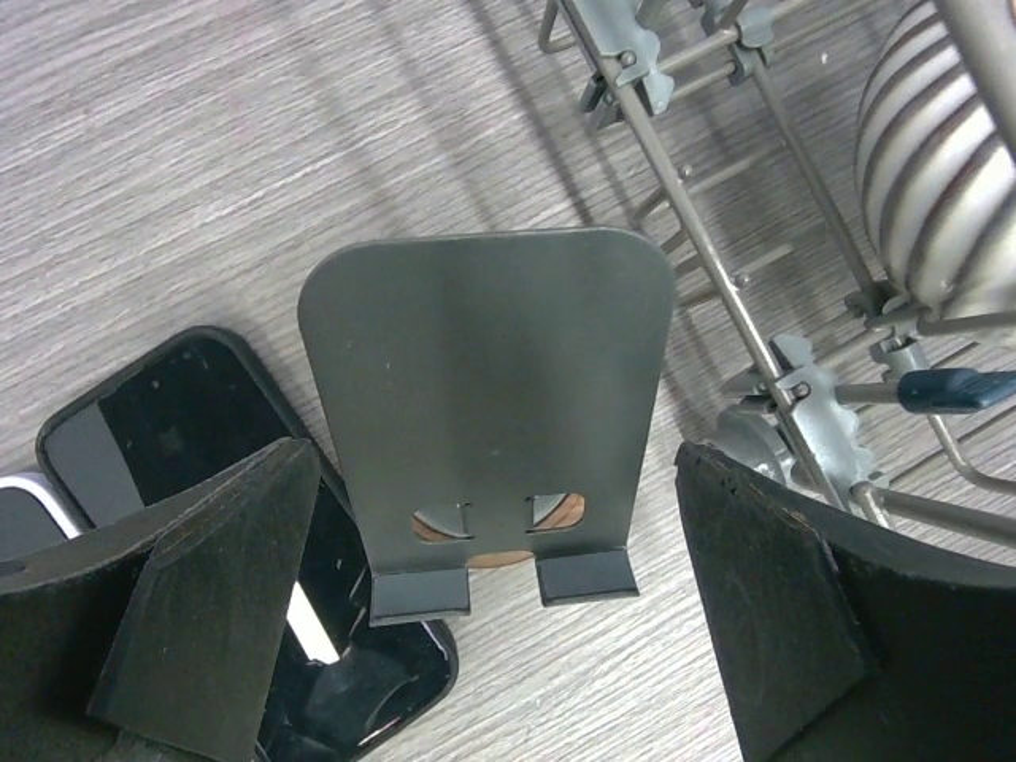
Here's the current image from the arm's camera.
Is the black phone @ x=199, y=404 neither left of the centre nor in the exact middle of the photo? no
Would cropping away the right half of this picture keep the black phone in view? yes
